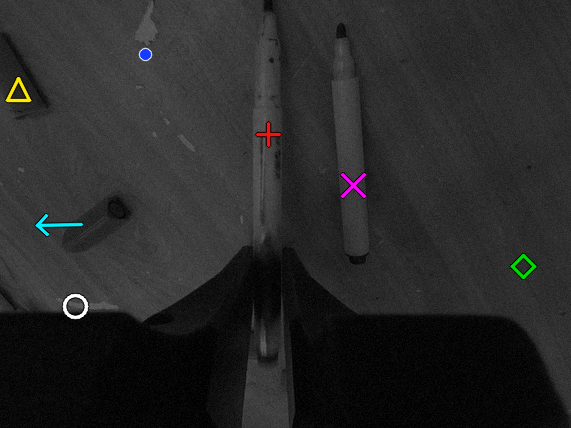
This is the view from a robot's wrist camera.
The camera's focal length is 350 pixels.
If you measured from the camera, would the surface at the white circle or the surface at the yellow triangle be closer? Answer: The surface at the yellow triangle
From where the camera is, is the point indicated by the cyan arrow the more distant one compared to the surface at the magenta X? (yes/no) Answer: Yes
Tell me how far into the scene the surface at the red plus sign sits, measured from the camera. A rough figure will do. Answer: 12 centimeters
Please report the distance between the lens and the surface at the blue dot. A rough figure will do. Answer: 13 centimeters
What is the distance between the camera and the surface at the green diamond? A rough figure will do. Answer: 14 centimeters
